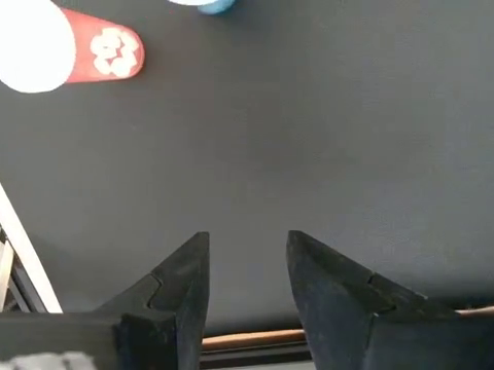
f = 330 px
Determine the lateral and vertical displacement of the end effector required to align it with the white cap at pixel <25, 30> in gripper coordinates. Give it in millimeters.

64 millimeters left and 64 millimeters up

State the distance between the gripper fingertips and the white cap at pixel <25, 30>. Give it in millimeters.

About 91 millimeters

